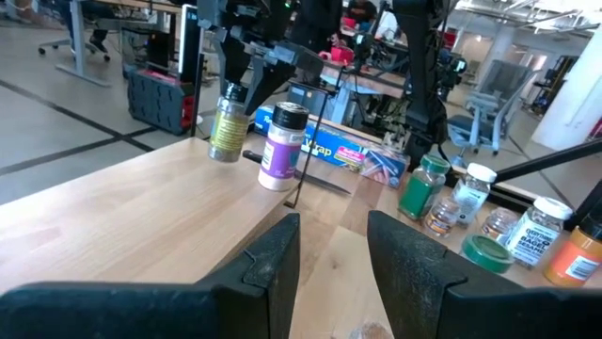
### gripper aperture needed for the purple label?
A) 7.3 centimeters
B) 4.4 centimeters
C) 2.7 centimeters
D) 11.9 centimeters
B

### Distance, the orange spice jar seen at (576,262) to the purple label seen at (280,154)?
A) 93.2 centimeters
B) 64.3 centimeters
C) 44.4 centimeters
C

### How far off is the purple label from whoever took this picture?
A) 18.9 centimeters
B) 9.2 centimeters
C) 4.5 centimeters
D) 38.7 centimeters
D

